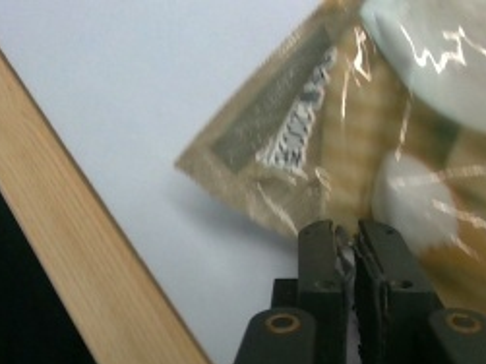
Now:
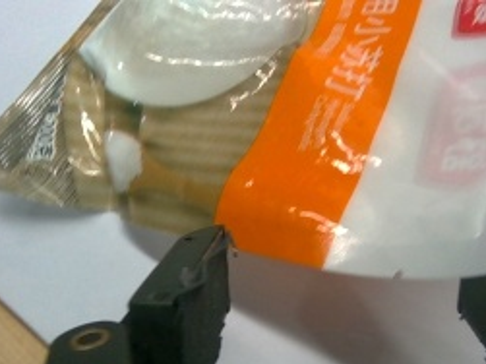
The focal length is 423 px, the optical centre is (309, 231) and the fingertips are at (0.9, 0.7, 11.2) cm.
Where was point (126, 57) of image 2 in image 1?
[447, 44]
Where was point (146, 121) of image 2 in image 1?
[461, 152]
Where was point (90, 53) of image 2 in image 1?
[381, 23]
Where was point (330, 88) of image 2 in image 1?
out of view
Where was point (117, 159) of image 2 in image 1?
[407, 205]
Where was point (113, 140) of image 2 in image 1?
[400, 170]
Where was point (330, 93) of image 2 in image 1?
out of view
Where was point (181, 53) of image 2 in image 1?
out of view
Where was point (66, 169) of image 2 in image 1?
[314, 189]
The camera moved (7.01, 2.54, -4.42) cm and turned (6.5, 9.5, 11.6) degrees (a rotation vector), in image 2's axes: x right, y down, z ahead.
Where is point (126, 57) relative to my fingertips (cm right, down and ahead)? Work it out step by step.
Match in image 1: (447, 44)
Lens distortion: small
With the camera's turn undone = (447, 44) rotated by (-6.5, -9.5, -11.6) degrees = (337, 88)
Disparity in x = 337 - 126 = 211 px
Pixels from centre = 337 - 309 = 28 px
Depth = (focal length · move right - pixels from centre · move ahead) / disparity = (423 · 7.01 - 28 · (-4.42)) / 211 = (2965.23 - (-123.76)) / 211 = 3088.99 / 211 = 14.6 cm
Right of the camera = (x - centre x) · depth / focal length = (126 - 309) · 14.6 / 423 = -6.3 cm
Down from the camera = (y - centre y) · depth / focal length = (57 - 231) · 14.6 / 423 = -6.0 cm
From the fingertips = (right, down, depth) - fingertips = (-6.3, -6.0, 14.6) - (0.9, 0.7, 11.2) = (-7.2, -6.7, 3.4) cm
Between the fingers? no
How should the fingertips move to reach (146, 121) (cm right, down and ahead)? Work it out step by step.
Match in image 1: (461, 152)
Lens distortion: small
With the camera's turn undone = (461, 152) rotated by (-6.5, -9.5, -11.6) degrees = (371, 183)
Disparity in x = 371 - 146 = 225 px
Pixels from centre = 371 - 309 = 62 px
Depth = (focal length · move right - pixels from centre · move ahead) / disparity = (423 · 7.01 - 62 · (-4.42)) / 225 = (2965.23 - (-274.04)) / 225 = 3239.27 / 225 = 14.4 cm
Right of the camera = (x - centre x) · depth / focal length = (146 - 309) · 14.4 / 423 = -5.5 cm
Down from the camera = (y - centre y) · depth / focal length = (121 - 231) · 14.4 / 423 = -3.7 cm
From the fingertips = (right, down, depth) - fingertips = (-5.5, -3.7, 14.4) - (0.9, 0.7, 11.2) = (-6.4, -4.4, 3.2) cm
Between the fingers? no
